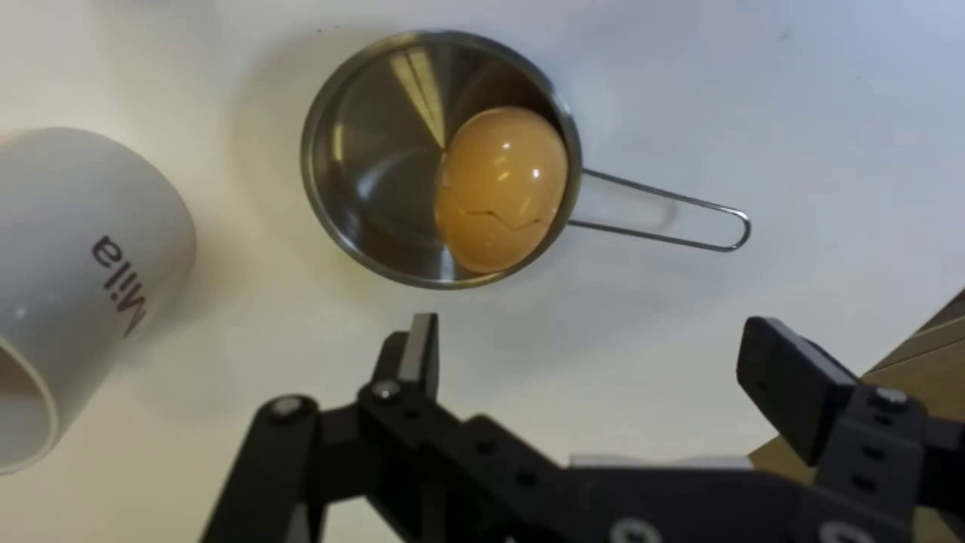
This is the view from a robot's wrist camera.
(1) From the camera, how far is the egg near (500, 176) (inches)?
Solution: 7.1 inches
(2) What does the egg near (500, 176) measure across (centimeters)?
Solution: 4.4 centimeters
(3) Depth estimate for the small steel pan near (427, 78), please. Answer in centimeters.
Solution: 19.4 centimeters
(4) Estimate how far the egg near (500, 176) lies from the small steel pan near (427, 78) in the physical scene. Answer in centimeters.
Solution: 4.7 centimeters
